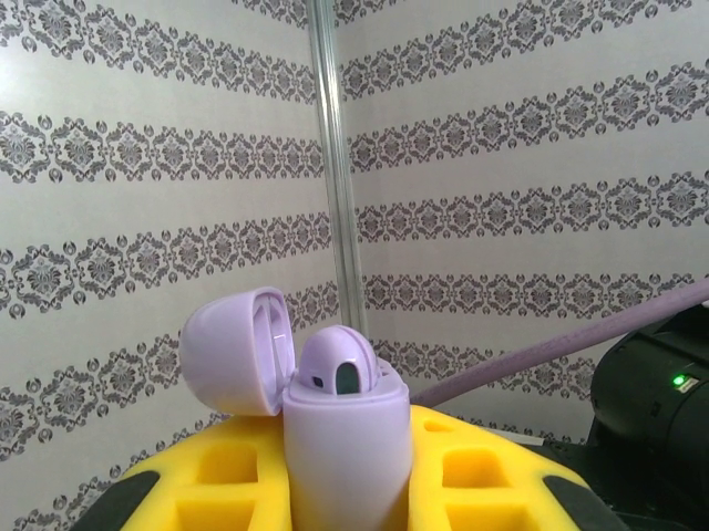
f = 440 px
1. What is the distance between the camera and the surface at (158, 169)?
Approximately 563 millimeters
2. How far does the surface at (286, 424) lie from the point of view of this shot?
Approximately 66 millimeters
3. What is the range offset of the surface at (478, 399) behind the surface at (214, 477)?
Approximately 705 millimeters
